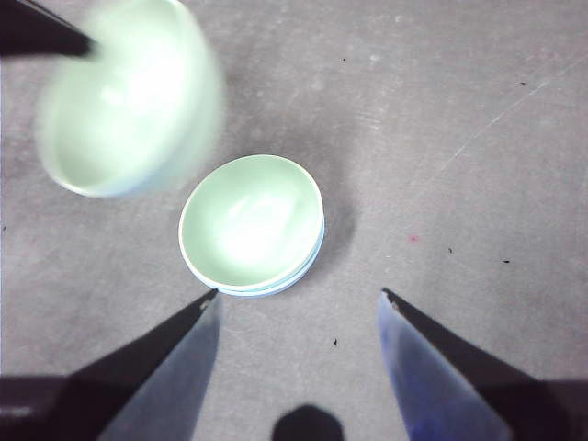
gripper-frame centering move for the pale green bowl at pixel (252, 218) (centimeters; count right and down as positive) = -5.1, 8.5
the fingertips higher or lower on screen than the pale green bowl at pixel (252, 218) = lower
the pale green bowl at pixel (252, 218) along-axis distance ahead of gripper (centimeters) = 29.3
